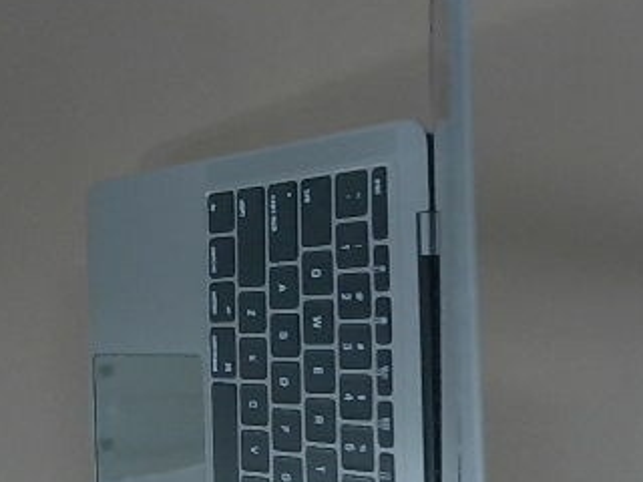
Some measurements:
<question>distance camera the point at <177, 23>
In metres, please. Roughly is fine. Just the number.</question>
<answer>0.51</answer>
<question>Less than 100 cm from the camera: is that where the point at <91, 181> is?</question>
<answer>yes</answer>
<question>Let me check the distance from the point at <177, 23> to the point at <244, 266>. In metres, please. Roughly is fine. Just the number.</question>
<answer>0.18</answer>
